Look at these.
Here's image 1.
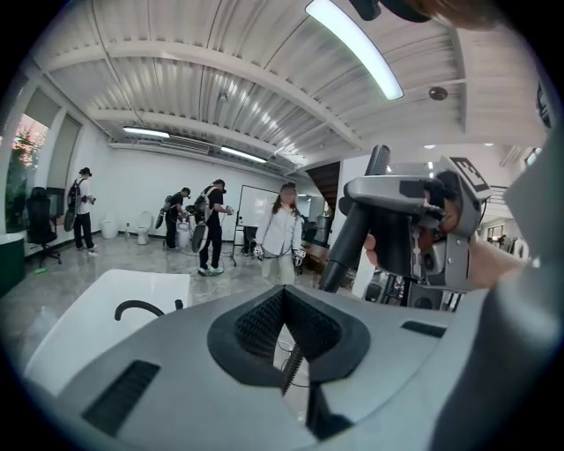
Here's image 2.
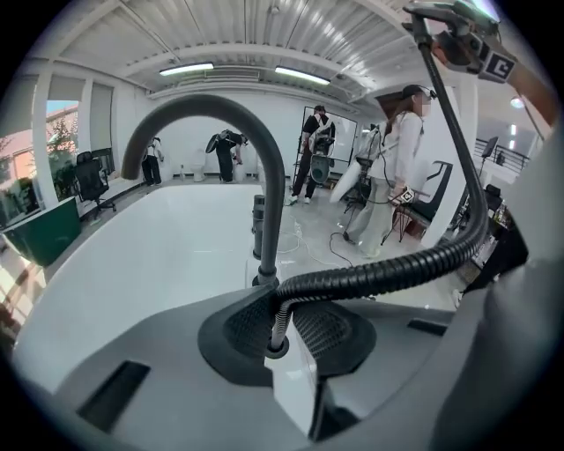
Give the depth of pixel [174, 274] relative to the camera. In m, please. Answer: About 0.7 m.
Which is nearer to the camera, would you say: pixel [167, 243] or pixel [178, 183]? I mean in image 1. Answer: Pixel [167, 243].
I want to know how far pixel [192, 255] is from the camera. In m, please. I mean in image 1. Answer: About 2.7 m.
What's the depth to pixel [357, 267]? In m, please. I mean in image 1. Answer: About 2.3 m.
